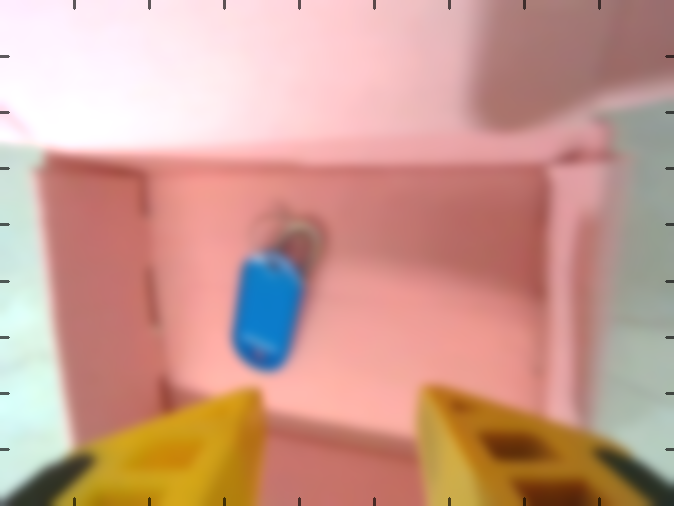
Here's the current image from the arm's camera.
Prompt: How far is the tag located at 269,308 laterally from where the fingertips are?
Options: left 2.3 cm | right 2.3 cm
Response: left 2.3 cm

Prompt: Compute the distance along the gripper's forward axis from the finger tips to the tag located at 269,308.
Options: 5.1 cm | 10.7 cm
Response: 5.1 cm

